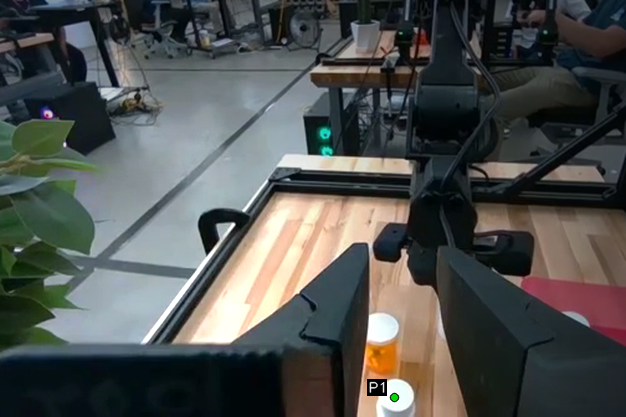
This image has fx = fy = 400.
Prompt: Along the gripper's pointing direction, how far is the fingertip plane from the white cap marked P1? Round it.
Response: Approx. 0.22 m

